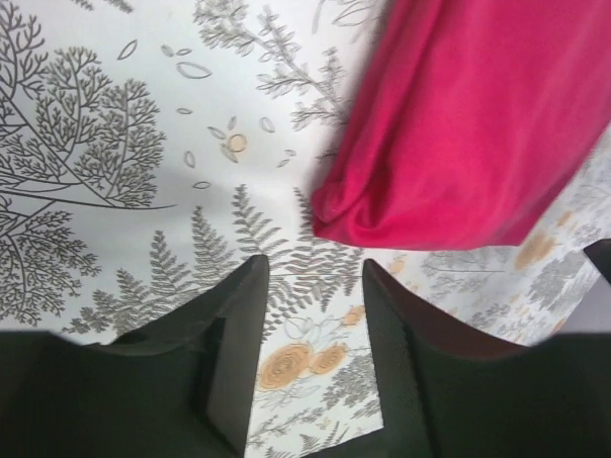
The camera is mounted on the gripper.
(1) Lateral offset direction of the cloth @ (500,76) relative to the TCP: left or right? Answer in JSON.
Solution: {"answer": "right"}
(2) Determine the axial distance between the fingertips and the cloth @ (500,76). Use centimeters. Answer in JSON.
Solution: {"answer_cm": 8.6}
